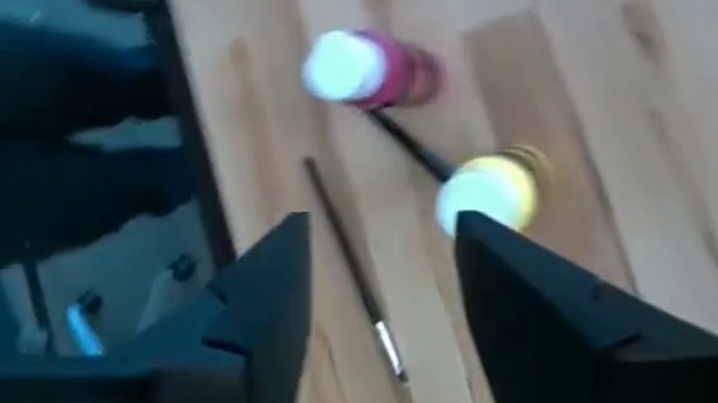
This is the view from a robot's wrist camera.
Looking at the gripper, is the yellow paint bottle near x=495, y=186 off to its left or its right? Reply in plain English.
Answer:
In this image, the yellow paint bottle near x=495, y=186 sits on the gripper's right.
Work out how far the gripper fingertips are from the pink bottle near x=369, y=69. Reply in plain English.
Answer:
The separation between the fingertips and the pink bottle near x=369, y=69 measures 4.7 in.
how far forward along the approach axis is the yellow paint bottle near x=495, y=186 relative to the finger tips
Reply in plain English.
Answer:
Along the tool axis, the yellow paint bottle near x=495, y=186 sits beyond the tool tip by 3.3 in.
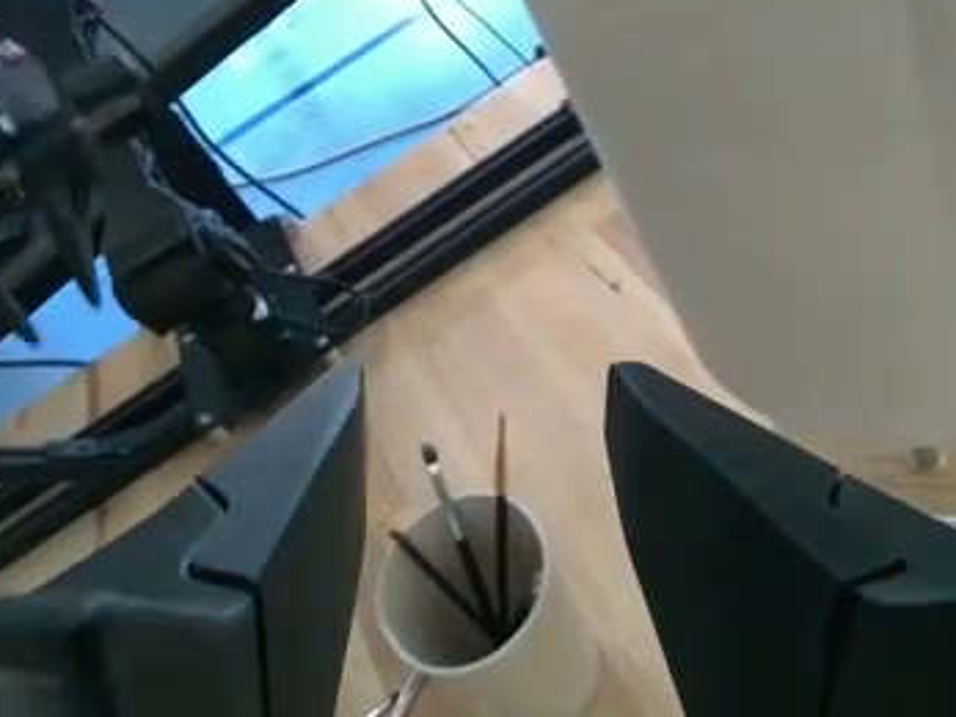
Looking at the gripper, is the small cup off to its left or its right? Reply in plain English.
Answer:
In this image, the small cup sits on the gripper's right.
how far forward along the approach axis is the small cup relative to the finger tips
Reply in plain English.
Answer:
Along the tool axis, the small cup sits beyond the tool tip by 7.6 in.
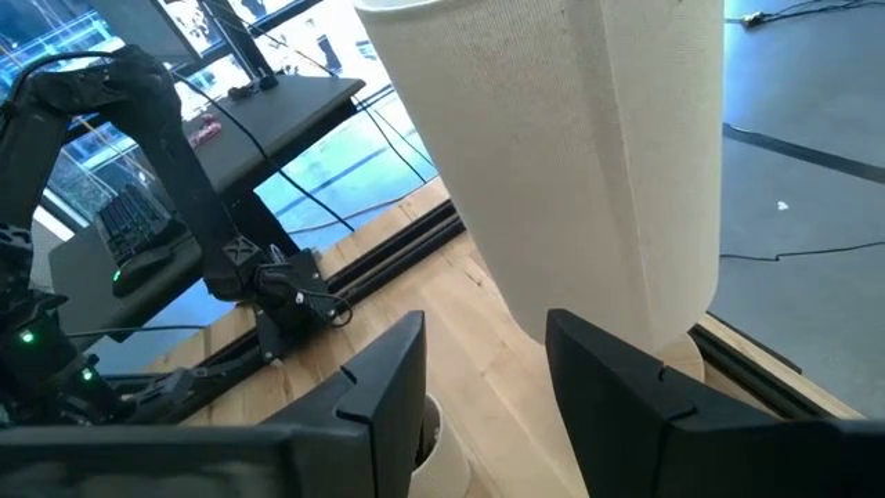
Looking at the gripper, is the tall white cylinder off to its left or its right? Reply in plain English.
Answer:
In this image, the tall white cylinder sits on the gripper's right.
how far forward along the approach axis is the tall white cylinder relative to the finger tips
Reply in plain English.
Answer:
Along the tool axis, the tall white cylinder sits beyond the tool tip by 3.1 in.
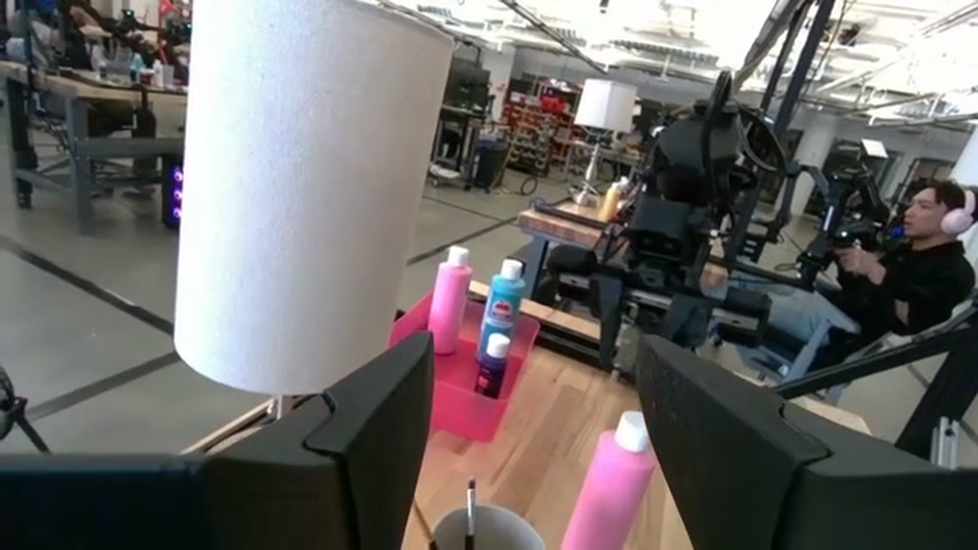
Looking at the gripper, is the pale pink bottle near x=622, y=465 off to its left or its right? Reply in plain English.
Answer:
In this image, the pale pink bottle near x=622, y=465 sits on the gripper's right.
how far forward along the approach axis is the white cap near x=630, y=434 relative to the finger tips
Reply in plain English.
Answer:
Along the tool axis, the white cap near x=630, y=434 sits beyond the tool tip by 9.0 in.
